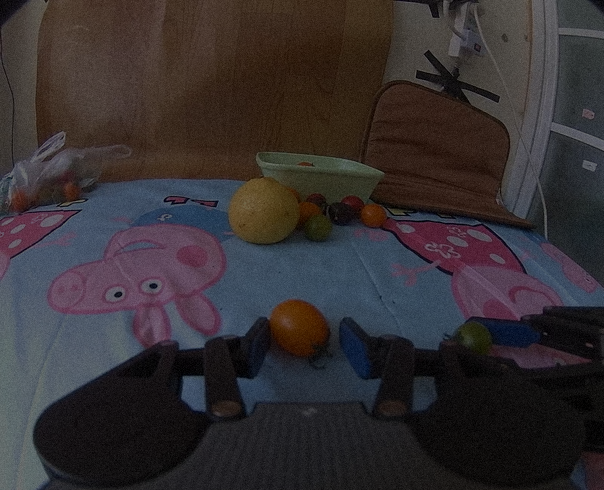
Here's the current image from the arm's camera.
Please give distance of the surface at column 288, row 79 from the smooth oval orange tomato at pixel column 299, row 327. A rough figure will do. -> The direct distance between the surface at column 288, row 79 and the smooth oval orange tomato at pixel column 299, row 327 works out to 435 mm.
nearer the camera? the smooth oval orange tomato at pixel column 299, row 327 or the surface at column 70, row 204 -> Weighing the smooth oval orange tomato at pixel column 299, row 327 against the surface at column 70, row 204 for camera distance, the nearer is the smooth oval orange tomato at pixel column 299, row 327.
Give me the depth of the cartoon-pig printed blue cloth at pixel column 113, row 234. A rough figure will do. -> The camera's distance to the cartoon-pig printed blue cloth at pixel column 113, row 234 comes out to 240 mm.
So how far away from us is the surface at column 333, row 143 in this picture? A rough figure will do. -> The range from the camera to the surface at column 333, row 143 is 493 mm.
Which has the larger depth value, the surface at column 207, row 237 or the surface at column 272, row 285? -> Looking at the surface at column 207, row 237 and the surface at column 272, row 285, the one further back is the surface at column 207, row 237.
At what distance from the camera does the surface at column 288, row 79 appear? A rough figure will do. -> The surface at column 288, row 79 appears at a camera distance of 409 mm.
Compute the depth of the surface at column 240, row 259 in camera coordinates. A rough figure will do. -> Seen from the camera, the surface at column 240, row 259 lies at a depth of 227 mm.
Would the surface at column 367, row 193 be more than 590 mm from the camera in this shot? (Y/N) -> N.
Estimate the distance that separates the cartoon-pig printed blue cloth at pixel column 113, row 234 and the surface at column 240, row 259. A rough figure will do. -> The real-world distance between the cartoon-pig printed blue cloth at pixel column 113, row 234 and the surface at column 240, row 259 is approximately 149 mm.
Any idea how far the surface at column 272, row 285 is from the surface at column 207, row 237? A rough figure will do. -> The actual distance between the surface at column 272, row 285 and the surface at column 207, row 237 is close to 95 mm.
